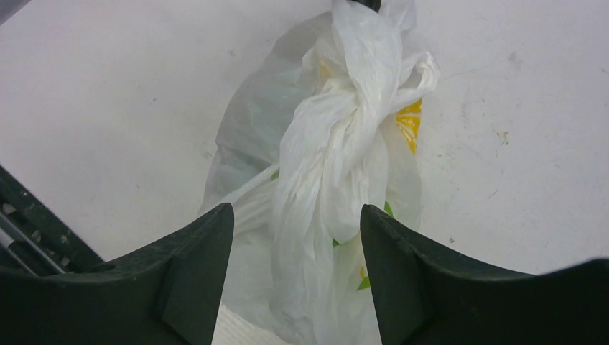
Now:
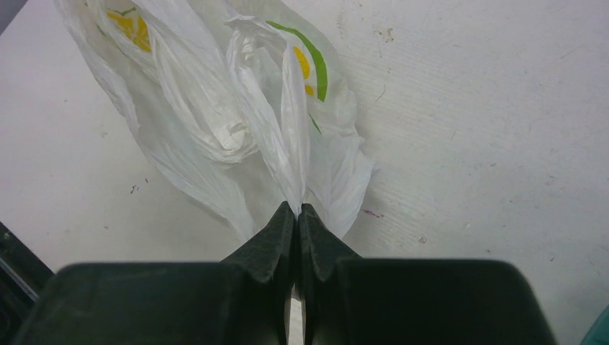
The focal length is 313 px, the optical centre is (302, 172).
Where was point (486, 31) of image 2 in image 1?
[580, 159]
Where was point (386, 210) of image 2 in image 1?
hidden
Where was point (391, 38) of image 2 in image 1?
[506, 141]
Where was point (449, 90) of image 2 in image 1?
[548, 203]
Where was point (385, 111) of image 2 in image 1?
[496, 208]
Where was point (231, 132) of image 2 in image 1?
hidden
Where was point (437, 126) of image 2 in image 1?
[535, 232]
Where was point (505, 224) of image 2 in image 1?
hidden
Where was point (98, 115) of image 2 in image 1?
[198, 131]
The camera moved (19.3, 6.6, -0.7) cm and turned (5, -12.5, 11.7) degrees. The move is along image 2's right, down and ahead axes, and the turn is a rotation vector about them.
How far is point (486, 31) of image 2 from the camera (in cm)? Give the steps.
In image 1: (580, 159)
Lens distortion: small
With the camera's turn undone = (580, 159) rotated by (-5, 12.5, -11.7) degrees = (721, 108)
Shift in x = 721 - 486 = 235 px
Pixels from centre = 721 - 302 = 419 px
Depth = (focal length * move right - pixels from centre * move ahead) / shift = (313 * 19.3 - 419 * (-0.7)) / 235 = (6040.9 - (-293.3)) / 235 = 6334.2 / 235 = 27.0 cm
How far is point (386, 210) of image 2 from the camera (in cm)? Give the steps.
In image 1: hidden, so can't triangulate
Estimated depth ≈ 24.0 cm
